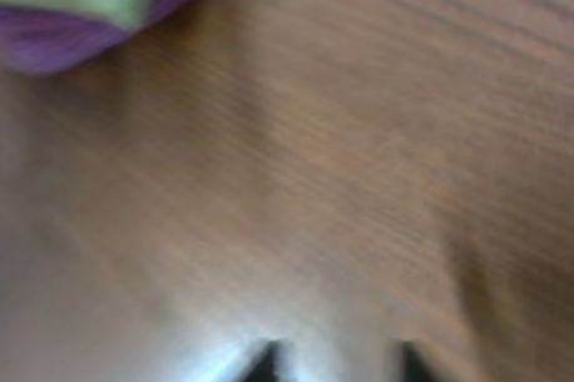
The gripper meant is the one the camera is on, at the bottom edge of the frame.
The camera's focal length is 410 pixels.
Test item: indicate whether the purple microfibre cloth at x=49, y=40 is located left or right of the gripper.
left
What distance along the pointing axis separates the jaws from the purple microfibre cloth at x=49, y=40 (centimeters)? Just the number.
17.6
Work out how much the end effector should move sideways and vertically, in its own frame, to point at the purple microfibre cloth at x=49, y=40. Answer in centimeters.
16.4 left / 7.0 up
